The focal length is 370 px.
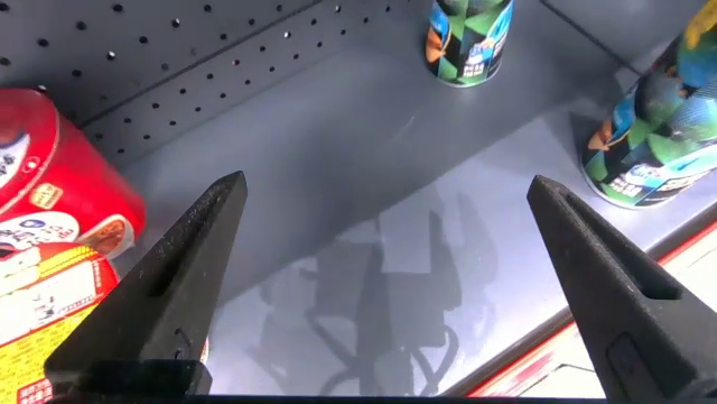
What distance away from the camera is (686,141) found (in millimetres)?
190

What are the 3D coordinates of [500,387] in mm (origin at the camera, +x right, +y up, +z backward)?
(86, -109, -219)

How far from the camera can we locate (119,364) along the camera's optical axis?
6.3 cm

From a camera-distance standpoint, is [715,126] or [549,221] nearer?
[549,221]

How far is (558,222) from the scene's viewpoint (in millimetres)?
108

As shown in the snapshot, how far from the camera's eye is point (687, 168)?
0.671 ft

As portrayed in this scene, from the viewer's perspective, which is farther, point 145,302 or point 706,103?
point 706,103

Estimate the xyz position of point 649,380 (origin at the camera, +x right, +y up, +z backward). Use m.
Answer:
(0.057, -0.034, -0.071)

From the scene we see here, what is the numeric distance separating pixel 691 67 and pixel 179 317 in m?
0.236

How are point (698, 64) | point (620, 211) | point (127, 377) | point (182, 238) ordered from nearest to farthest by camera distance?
point (127, 377), point (182, 238), point (698, 64), point (620, 211)

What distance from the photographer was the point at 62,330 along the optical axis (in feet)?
0.517

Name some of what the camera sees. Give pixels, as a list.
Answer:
- grey shelf [370, 168]
- red tin [56, 191]

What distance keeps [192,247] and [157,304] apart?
0.77 inches

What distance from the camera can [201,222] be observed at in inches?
3.97

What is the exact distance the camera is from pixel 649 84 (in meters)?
0.199

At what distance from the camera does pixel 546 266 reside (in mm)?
244

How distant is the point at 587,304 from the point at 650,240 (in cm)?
20.5
